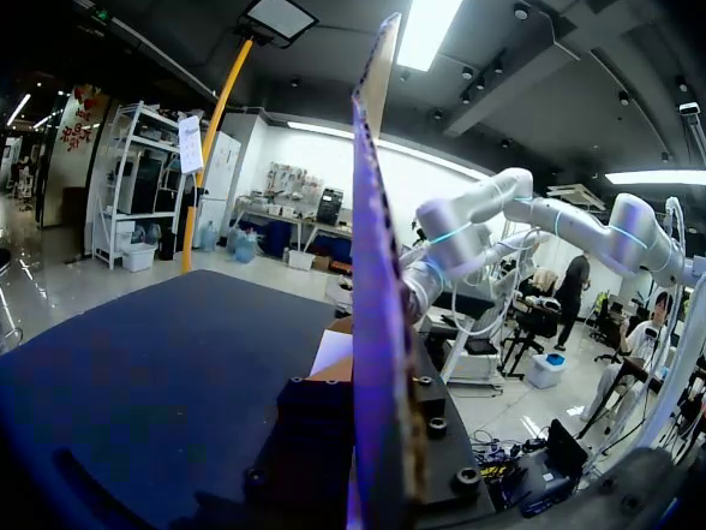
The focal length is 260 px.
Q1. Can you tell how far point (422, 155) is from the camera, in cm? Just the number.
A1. 450

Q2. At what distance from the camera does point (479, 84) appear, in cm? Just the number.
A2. 232

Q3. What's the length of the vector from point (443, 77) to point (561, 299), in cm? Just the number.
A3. 338

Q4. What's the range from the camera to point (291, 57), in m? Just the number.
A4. 2.92

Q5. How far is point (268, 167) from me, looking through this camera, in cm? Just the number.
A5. 470

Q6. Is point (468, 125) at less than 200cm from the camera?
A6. No

